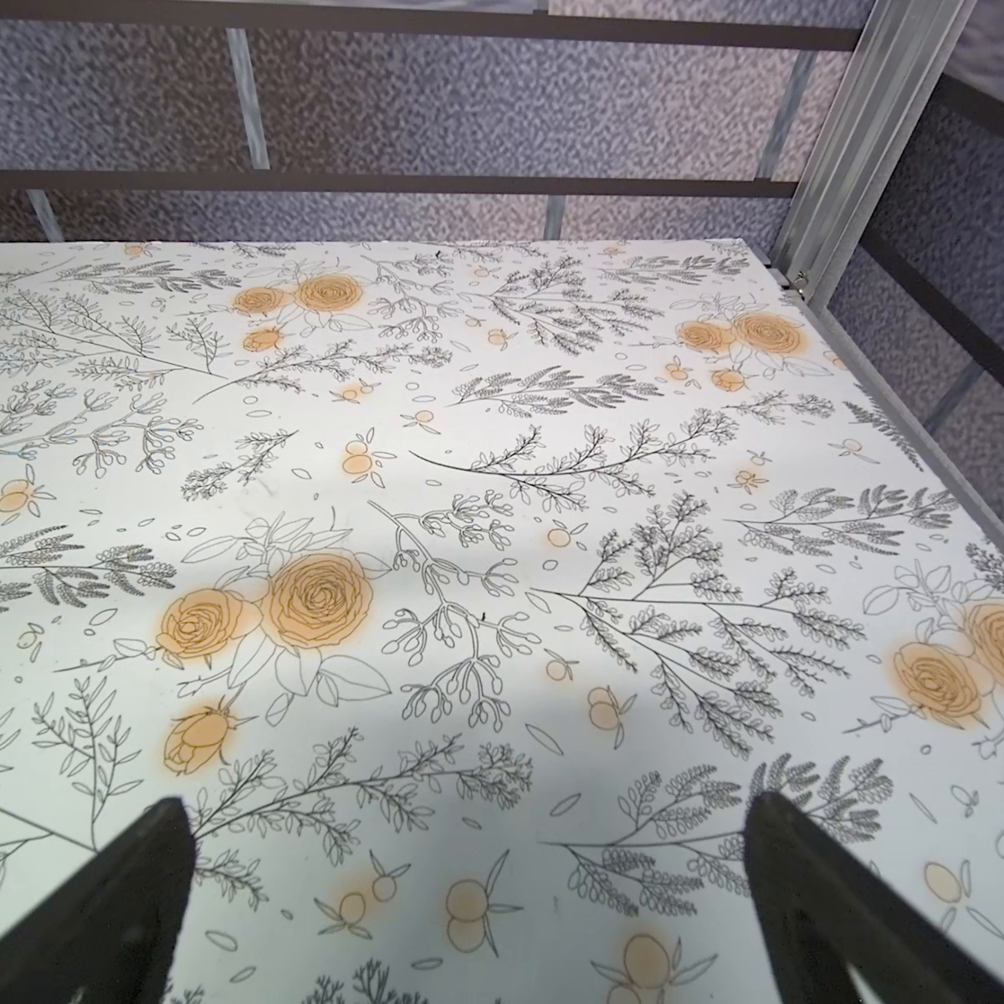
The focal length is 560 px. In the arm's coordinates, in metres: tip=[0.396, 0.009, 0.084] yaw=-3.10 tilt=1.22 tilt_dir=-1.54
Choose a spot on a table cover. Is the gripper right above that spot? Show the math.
Table cover: at (452, 555)
Where the gripper would land: (457, 916)
Gap right in the picture ≈ -0.003 m
Gap up in the picture ≈ 0.110 m
Picture right, in the arm's axes = (cos(yaw), sin(yaw)) = (cos(-3.10), sin(-3.10)) = (-0.999, -0.042)
Picture up, in the arm's axes = (-sin(yaw), cos(yaw)) = (0.042, -0.999)
Move = gap right * picture right + gap up * picture up = -0.003 * (-0.999, -0.042) + 0.110 * (0.042, -0.999) = (0.008, -0.110) m
Goal = tip + move = (0.396, 0.009) + (0.008, -0.110) = (0.404, -0.101) m
Length of the move = sqrt(0.008^2 + (-0.110)^2) = 0.110 m
Lined up (within 0.02 m)? 0.110 >= 0.02, so no
